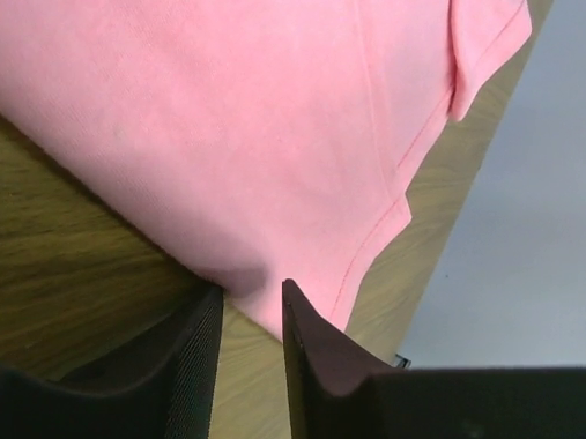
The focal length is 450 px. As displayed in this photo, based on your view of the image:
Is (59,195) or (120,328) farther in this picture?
(120,328)

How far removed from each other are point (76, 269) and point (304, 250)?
0.338 ft

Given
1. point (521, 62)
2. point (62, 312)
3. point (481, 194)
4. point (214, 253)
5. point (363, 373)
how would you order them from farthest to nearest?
point (481, 194), point (521, 62), point (214, 253), point (62, 312), point (363, 373)

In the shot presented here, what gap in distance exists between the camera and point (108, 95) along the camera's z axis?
89 millimetres

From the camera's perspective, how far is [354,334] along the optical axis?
0.325 metres

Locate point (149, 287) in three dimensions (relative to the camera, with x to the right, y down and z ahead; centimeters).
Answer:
(-4.0, 1.9, 12.2)

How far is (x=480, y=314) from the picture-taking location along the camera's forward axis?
1.647 ft

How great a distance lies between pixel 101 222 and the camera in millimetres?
100

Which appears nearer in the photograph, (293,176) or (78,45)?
(78,45)

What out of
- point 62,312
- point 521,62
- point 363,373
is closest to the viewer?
point 363,373

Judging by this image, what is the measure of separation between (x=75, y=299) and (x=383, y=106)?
149 millimetres

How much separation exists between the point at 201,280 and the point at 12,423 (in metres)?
0.108

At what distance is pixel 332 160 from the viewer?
0.590ft

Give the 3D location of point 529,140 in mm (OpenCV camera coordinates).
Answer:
(227, -76, 447)

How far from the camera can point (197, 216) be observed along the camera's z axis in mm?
124

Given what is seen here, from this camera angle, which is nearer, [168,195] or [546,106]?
[168,195]

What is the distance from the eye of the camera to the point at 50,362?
0.338ft

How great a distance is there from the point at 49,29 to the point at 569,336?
530mm

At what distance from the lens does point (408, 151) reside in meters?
0.249

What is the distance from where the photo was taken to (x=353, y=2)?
147mm

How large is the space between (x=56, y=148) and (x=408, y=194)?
0.240m

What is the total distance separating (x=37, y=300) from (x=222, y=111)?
6.3 centimetres

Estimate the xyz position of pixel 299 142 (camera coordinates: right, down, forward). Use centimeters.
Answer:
(0.2, -2.6, 15.5)
